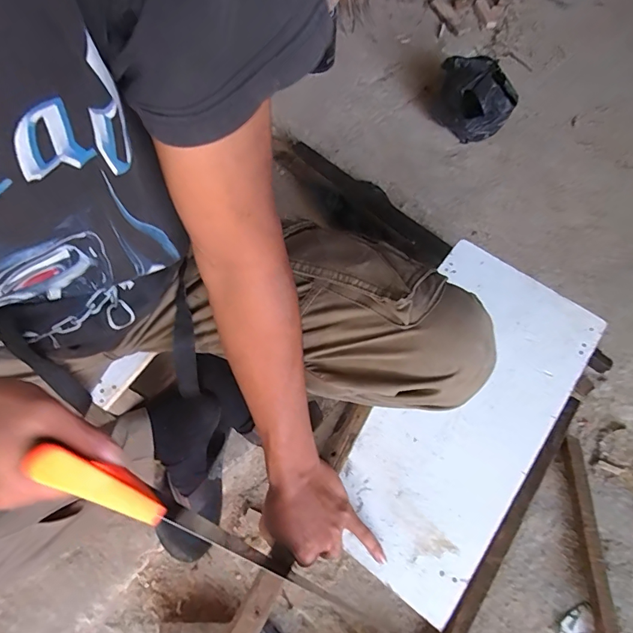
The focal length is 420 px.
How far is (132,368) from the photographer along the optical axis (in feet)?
1.936

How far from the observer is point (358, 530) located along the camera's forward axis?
44.6 centimetres

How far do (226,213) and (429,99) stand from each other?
95.7 cm

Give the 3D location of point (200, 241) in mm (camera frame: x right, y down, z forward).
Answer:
(-81, -52, 293)

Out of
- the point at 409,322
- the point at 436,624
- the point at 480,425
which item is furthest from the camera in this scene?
the point at 480,425

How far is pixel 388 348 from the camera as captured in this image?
0.356 metres

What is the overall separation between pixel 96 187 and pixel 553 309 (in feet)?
1.821

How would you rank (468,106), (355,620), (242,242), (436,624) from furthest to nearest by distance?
1. (468,106)
2. (355,620)
3. (436,624)
4. (242,242)

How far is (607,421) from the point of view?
2.526 ft

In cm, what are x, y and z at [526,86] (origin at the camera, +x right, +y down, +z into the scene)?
(54.5, -59.8, 109.5)

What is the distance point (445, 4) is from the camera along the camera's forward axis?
115.8 cm

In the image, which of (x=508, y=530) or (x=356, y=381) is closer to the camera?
(x=356, y=381)

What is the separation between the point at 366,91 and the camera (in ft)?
3.557

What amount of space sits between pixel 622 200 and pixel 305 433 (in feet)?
3.017

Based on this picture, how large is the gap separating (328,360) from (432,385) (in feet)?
0.322

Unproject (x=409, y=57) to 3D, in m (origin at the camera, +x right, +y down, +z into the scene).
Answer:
(0.237, -0.661, 1.078)

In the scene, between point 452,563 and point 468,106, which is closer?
point 452,563

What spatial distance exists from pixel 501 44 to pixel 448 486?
115.1 centimetres

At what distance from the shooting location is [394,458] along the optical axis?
502 mm

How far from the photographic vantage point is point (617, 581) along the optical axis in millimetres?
676

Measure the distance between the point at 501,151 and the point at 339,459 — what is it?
84.2 cm

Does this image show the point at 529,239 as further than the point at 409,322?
Yes

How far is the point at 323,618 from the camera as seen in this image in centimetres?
66.0
